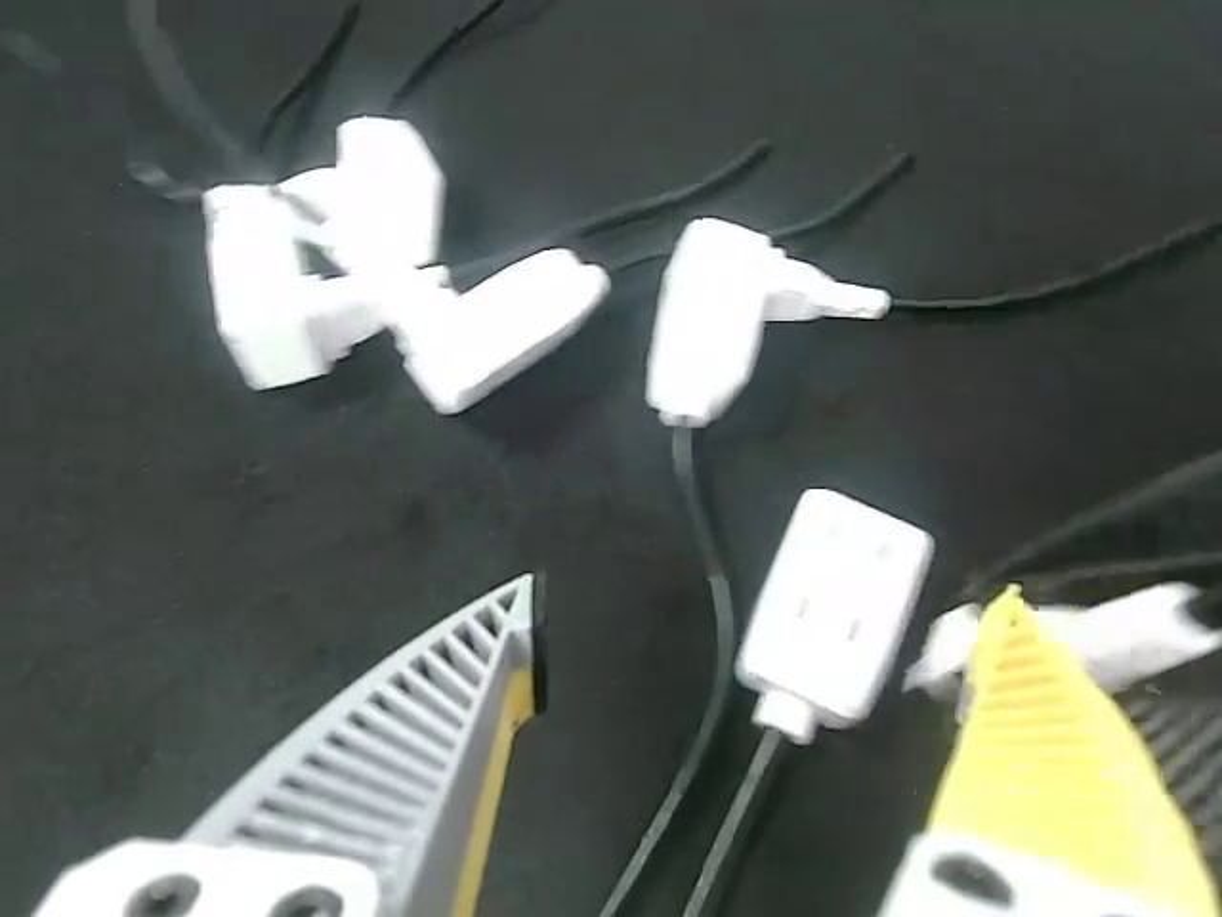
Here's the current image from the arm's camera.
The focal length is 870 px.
[request] What would a ruler say the white outlet block at (842, 602) is, lengthwise? Roughly is fine.
[reply] 56 mm
[request] Compared to 60 mm, is the white outlet block at (842, 602) wider?
[reply] No
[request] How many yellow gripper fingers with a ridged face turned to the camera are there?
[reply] Just one
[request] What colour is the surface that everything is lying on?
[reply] Black or very dark grey
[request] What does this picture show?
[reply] A gripper with ribbed, pointed fingers reaches over a dark surface scattered with white electrical plugs and outlet blocks on dark cords.
